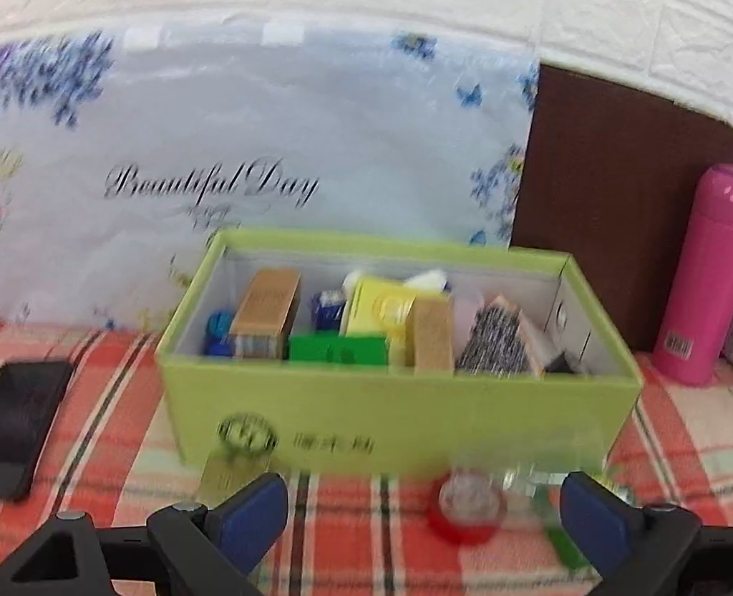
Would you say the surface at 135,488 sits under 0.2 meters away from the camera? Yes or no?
No.
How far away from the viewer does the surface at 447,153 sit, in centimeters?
38.3
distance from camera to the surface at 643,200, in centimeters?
40.2
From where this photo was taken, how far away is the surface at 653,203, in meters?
0.404
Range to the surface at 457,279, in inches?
16.2
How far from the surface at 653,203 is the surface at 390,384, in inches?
11.6
